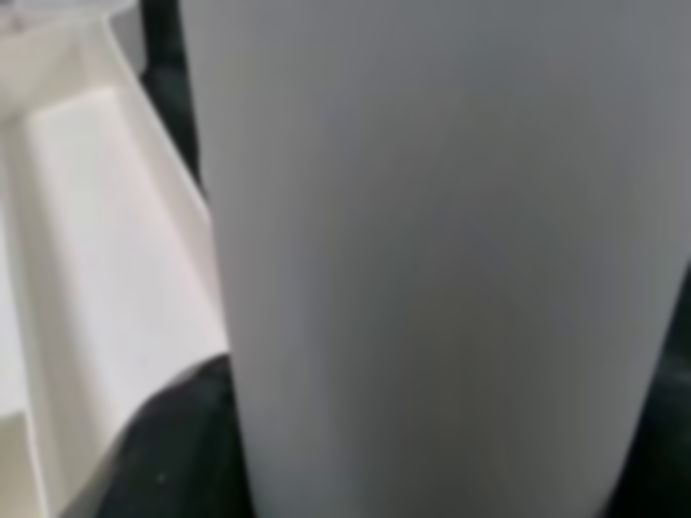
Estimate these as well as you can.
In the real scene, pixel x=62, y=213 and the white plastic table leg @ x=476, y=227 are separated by 26.4 cm, point to point.
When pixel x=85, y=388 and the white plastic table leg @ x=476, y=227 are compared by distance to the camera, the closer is the white plastic table leg @ x=476, y=227.
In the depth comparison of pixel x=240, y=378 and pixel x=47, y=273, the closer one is pixel x=240, y=378.
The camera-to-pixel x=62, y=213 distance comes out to 28.8 cm.
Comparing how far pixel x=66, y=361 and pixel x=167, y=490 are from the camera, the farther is pixel x=66, y=361.
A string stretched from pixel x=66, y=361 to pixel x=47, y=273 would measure 4.5 cm.
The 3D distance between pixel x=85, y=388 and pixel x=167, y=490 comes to 16.5 cm.
